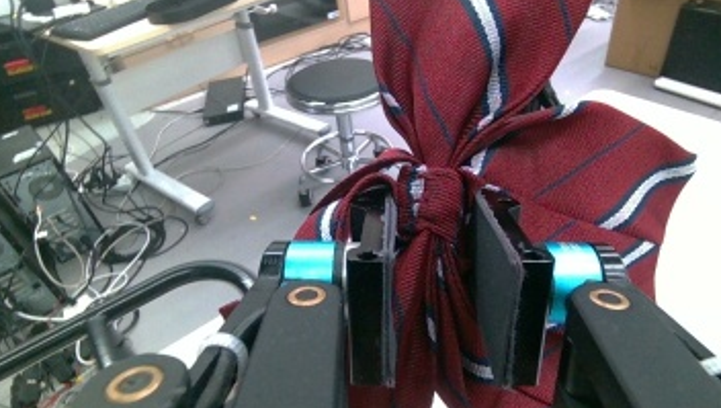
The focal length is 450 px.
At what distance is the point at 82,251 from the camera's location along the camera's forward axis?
1.43 metres

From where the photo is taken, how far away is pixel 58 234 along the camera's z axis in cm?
135.2

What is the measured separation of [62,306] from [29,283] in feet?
0.33

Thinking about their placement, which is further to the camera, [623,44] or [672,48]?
[623,44]

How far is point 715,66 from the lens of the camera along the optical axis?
5.558 ft

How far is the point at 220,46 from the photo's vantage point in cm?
175.8

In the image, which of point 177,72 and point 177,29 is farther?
point 177,72

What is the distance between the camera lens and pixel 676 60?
180.4 cm

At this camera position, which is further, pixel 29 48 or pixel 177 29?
pixel 29 48

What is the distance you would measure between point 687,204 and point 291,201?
127.8 cm

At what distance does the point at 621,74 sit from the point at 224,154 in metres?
1.83

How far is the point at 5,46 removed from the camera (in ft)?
6.84

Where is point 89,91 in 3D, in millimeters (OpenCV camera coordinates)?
(-1372, -572, 2330)

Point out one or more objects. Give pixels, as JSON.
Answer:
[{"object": "striped bow tie", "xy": [445, 210]}]

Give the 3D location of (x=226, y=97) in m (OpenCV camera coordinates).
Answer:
(-0.653, -0.522, 2.222)

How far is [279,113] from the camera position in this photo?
199.3 cm

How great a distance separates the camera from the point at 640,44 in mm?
1917

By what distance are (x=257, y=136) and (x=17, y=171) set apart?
0.87 metres
